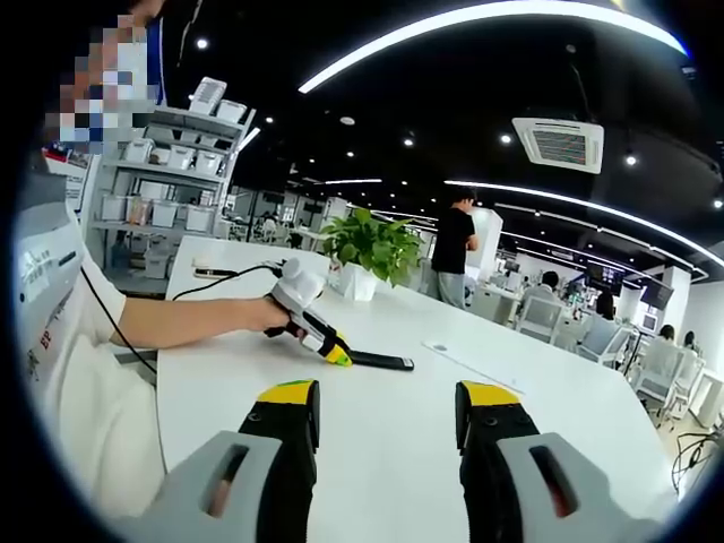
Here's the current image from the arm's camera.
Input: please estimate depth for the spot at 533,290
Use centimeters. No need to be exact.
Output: 230 cm.
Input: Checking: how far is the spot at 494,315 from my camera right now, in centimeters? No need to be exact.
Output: 318 cm.
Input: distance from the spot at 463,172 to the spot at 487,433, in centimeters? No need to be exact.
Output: 476 cm.
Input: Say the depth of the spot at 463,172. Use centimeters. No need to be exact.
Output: 407 cm.
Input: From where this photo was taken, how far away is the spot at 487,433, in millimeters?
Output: 63 mm.
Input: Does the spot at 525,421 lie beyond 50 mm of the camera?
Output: Yep.
